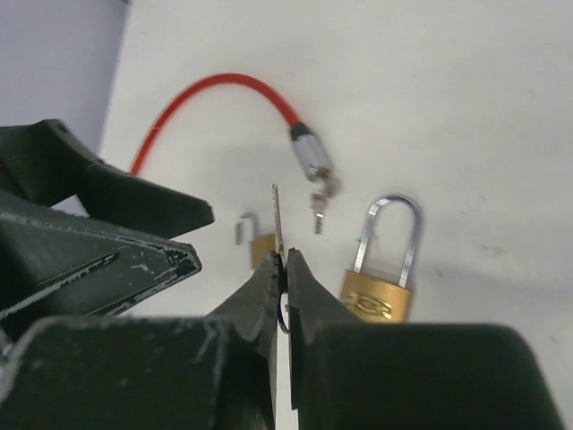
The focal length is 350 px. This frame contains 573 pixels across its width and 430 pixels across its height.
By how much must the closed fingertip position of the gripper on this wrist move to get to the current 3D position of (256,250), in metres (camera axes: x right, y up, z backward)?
(-0.031, -0.017, -0.213)

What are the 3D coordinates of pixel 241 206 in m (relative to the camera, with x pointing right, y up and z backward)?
(-0.054, 0.013, -0.404)

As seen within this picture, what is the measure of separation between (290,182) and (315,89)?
0.101 metres

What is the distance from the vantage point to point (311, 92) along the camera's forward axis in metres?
0.366

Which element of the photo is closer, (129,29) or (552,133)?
(552,133)

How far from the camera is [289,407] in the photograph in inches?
2.76

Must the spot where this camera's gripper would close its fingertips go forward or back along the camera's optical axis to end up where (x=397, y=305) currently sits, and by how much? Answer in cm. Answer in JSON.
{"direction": "forward", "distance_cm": 10.9}

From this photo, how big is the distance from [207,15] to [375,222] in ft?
1.422

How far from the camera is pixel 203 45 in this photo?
1.692 feet

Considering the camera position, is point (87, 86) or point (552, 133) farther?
point (87, 86)

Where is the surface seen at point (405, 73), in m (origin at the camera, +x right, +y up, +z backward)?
(0.102, 0.125, -0.301)

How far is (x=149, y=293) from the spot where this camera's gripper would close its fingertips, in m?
0.065

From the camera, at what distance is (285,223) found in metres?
0.358

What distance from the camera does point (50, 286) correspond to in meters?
0.147

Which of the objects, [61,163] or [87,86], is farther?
[87,86]

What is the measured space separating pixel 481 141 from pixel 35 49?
2.628ft

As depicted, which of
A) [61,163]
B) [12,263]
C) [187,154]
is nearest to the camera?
[12,263]

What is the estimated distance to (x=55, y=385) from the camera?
0.030 meters

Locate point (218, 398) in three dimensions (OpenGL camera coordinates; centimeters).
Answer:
(-0.6, -1.6, -3.1)

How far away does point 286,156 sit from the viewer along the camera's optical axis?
373mm

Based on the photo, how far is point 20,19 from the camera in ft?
2.125

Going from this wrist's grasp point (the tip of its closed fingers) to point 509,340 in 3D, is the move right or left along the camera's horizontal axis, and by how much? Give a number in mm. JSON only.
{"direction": "right", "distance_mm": 23}

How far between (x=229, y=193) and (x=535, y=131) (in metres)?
0.304

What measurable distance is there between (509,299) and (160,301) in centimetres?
40.7

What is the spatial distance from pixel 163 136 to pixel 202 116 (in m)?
0.098

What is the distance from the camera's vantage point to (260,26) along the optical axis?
1.435ft

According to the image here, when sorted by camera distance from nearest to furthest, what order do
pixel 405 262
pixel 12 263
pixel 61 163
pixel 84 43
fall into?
pixel 12 263 < pixel 61 163 < pixel 405 262 < pixel 84 43
